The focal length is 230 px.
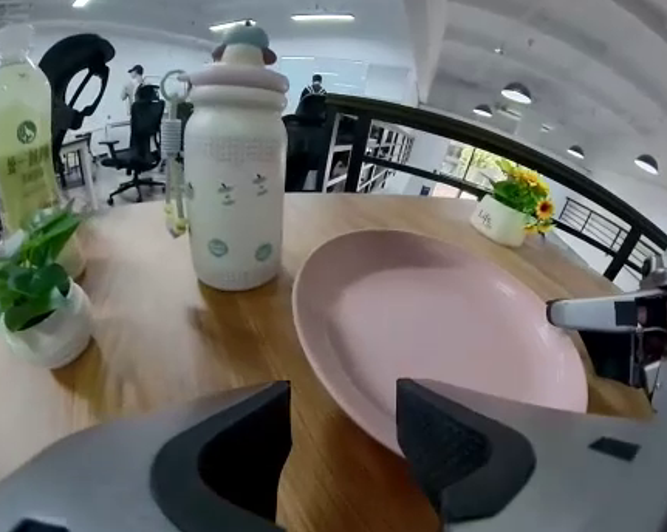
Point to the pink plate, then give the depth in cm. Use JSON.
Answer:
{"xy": [449, 323], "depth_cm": 19.7}

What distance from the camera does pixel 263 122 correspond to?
0.441 ft

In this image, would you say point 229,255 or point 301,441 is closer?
point 301,441

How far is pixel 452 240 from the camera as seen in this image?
0.38m

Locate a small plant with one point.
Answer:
(30, 283)

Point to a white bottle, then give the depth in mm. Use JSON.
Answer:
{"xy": [234, 167], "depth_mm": 133}

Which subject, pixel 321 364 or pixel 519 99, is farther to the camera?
pixel 519 99

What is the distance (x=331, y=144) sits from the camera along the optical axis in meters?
1.00

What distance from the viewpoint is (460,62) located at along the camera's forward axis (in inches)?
158.51

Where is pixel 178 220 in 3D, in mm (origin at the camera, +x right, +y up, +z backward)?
(-115, 34, -156)

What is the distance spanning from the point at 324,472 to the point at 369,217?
14.02 inches

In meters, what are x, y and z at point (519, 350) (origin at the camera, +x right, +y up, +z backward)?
(0.173, -0.079, -0.175)

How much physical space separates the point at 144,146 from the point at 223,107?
2.76m

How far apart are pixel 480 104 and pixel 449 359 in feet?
23.70

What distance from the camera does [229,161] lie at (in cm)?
13.1

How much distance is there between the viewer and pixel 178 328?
0.15 meters

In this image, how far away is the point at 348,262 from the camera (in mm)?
226

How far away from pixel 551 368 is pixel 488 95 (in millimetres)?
7147

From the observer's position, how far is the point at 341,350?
0.514 ft

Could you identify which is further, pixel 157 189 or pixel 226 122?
pixel 157 189
